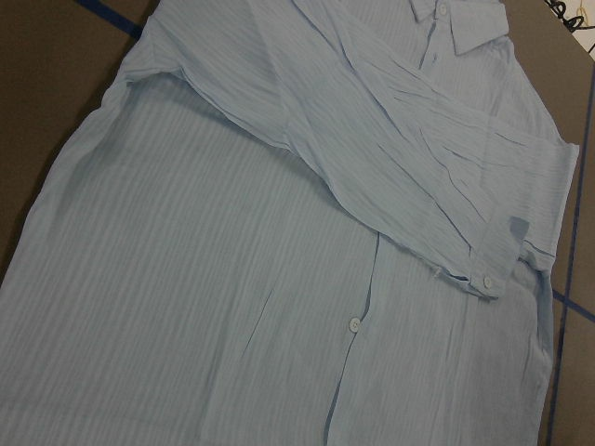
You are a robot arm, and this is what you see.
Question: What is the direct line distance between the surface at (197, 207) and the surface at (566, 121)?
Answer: ~57 cm

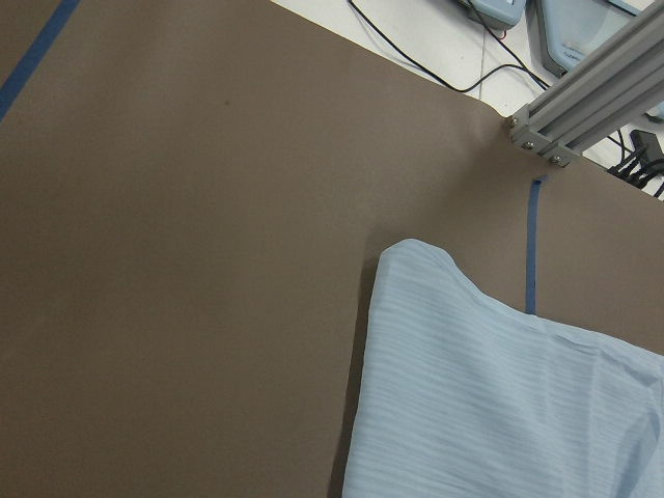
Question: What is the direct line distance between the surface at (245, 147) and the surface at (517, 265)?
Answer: ~24 cm

